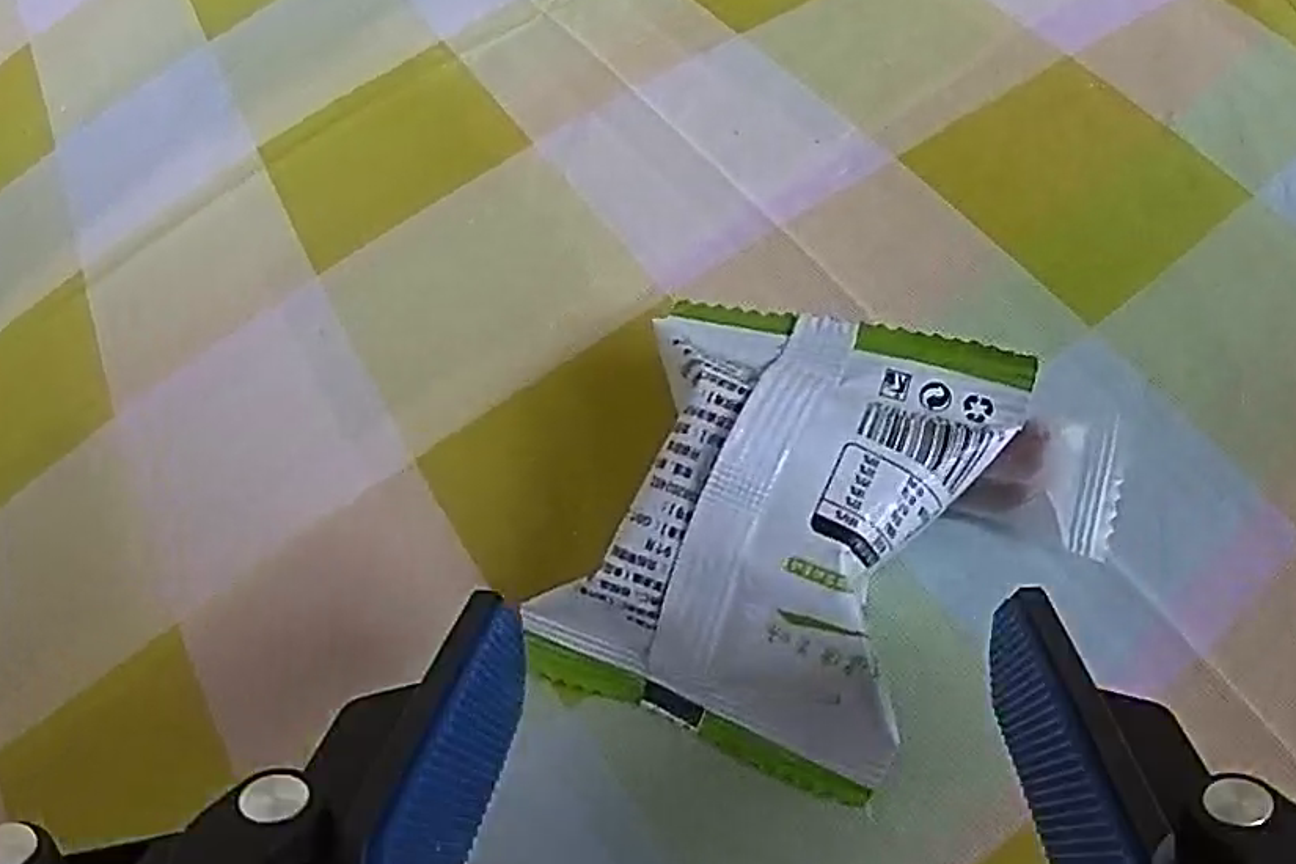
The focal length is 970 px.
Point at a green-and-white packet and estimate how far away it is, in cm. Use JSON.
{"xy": [820, 442], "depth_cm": 12.7}
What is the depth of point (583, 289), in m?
0.184
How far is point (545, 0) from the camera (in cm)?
23.4
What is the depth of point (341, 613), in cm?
15.1
